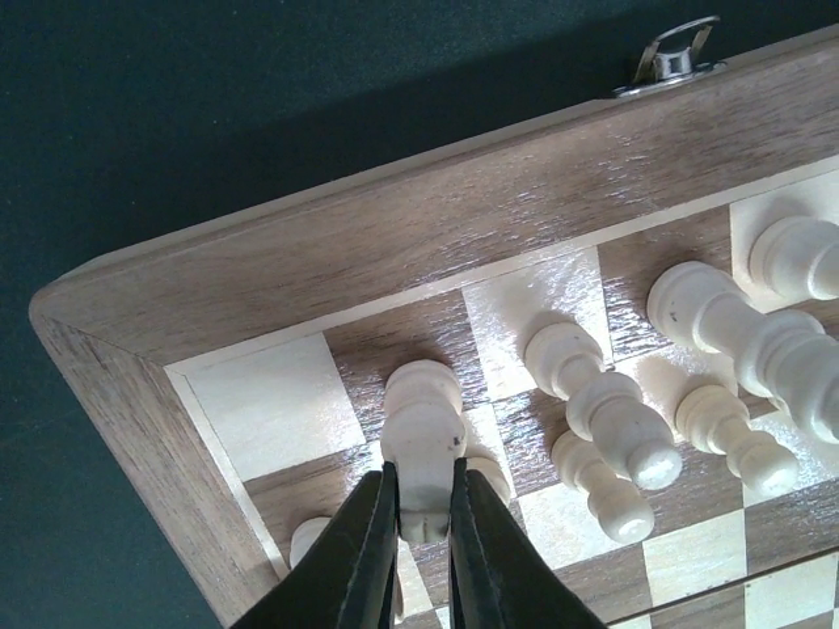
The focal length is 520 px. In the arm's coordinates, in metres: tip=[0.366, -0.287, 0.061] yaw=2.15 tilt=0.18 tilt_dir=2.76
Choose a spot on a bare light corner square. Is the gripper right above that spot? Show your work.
Bare light corner square: at (269, 400)
Going straight down, the gripper lands at: (425, 494)
Gap right in the picture ≈ -0.031 m
Gap up in the picture ≈ 0.008 m
Picture right, in the arm's axes = (cos(yaw), sin(yaw)) = (cos(2.15), sin(2.15)) = (-0.547, 0.837)
Picture up, in the arm's axes = (-sin(yaw), cos(yaw)) = (-0.837, -0.547)
Move = gap right * picture right + gap up * picture up = -0.031 * (-0.547, 0.837) + 0.008 * (-0.837, -0.547) = (0.010, -0.030) m
Target = tip + move = (0.366, -0.287) + (0.010, -0.030) = (0.376, -0.317) m
Distance to move = sqrt(0.010^2 + (-0.030)^2) = 0.032 m
Lined up (within 0.02 m)? 0.032 >= 0.02, so no
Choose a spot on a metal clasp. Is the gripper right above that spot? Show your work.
Metal clasp: at (675, 59)
Going straight down, the gripper lands at: (425, 494)
Gap right in the picture ≈ 0.058 m
Gap up in the picture ≈ 0.078 m
Picture right, in the arm's axes = (cos(yaw), sin(yaw)) = (cos(2.15), sin(2.15)) = (-0.547, 0.837)
Picture up, in the arm's axes = (-sin(yaw), cos(yaw)) = (-0.837, -0.547)
Move = gap right * picture right + gap up * picture up = 0.058 * (-0.547, 0.837) + 0.078 * (-0.837, -0.547) = (-0.097, 0.006) m
Target = tip + move = (0.366, -0.287) + (-0.097, 0.006) = (0.269, -0.281) m
Distance to move = sqrt((-0.097)^2 + 0.006^2) = 0.097 m
Lined up (within 0.02 m)? 0.097 >= 0.02, so no
